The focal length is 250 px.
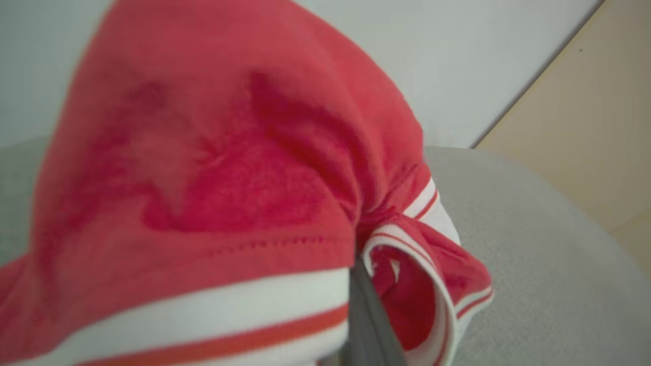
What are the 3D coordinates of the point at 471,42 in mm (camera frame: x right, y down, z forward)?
(345, -380, 565)

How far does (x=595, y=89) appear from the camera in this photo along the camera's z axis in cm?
56.5

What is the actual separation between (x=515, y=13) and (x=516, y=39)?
0.069 meters

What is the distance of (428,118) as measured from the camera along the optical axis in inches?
26.86

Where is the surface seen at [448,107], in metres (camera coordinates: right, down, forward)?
(0.343, -0.267, 0.679)

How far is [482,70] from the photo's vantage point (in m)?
0.618

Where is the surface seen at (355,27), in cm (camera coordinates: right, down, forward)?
(5.6, -31.9, 44.0)

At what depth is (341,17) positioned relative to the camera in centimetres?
41.5

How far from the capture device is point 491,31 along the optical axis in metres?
0.558

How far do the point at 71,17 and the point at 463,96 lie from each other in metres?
0.786

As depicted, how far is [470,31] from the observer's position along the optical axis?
544 millimetres

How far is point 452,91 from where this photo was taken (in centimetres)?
64.3

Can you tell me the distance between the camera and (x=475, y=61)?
1.973 ft

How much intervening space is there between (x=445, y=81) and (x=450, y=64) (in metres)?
0.041

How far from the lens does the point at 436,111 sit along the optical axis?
0.677m
